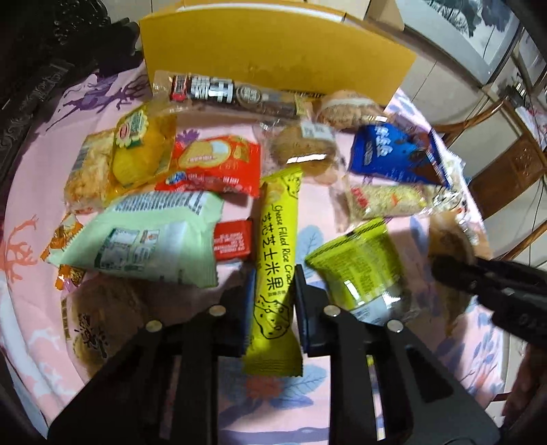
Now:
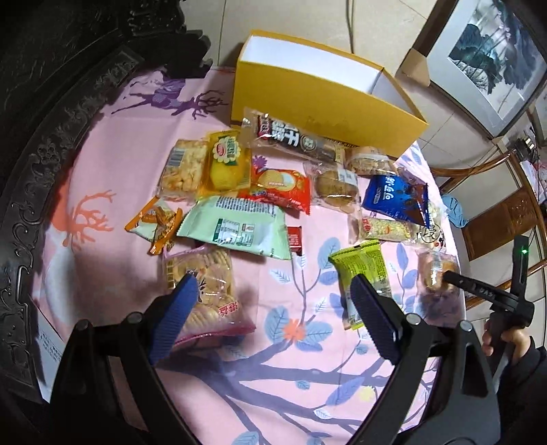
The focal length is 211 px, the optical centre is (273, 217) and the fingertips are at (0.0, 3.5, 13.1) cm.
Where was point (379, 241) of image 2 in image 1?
[384, 219]
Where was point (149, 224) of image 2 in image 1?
[57, 250]
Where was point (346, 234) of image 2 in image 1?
[331, 217]
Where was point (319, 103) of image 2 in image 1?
[257, 42]
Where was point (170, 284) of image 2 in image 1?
[66, 333]
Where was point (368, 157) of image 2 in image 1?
[344, 103]
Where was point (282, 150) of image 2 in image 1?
[214, 112]
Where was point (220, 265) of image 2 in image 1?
[121, 303]
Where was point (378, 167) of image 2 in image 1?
[362, 114]
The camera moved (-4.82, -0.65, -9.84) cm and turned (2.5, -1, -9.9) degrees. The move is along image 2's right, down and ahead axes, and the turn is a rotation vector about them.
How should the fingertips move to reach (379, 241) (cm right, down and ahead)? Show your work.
Match in image 1: (384, 219)
Lens distortion: too large to triangulate
Depth by eye: about 27.6 cm
Right of the camera: about 15.4 cm
Down from the camera: about 3.4 cm
From the fingertips = (right, down, depth) - fingertips = (15.4, 3.4, 27.6) - (0.0, 3.5, 13.1) = (15.4, -0.1, 14.5) cm
Between the fingers? no
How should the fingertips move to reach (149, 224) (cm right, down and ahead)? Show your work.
Match in image 1: (57, 250)
Lens distortion: too large to triangulate
Depth by eye: about 20.9 cm
Right of the camera: about -14.0 cm
Down from the camera: about 0.7 cm
From the fingertips = (right, down, depth) - fingertips = (-14.0, 0.7, 20.9) - (0.0, 3.5, 13.1) = (-14.0, -2.8, 7.8) cm
Between the fingers? no
